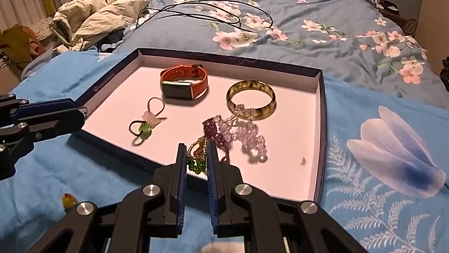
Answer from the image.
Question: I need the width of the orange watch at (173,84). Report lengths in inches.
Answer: 2.4 inches

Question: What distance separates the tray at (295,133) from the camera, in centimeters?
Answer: 21.2 centimeters

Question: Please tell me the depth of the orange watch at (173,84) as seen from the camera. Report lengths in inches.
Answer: 10.6 inches

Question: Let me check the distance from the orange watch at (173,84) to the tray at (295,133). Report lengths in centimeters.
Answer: 15.8 centimeters

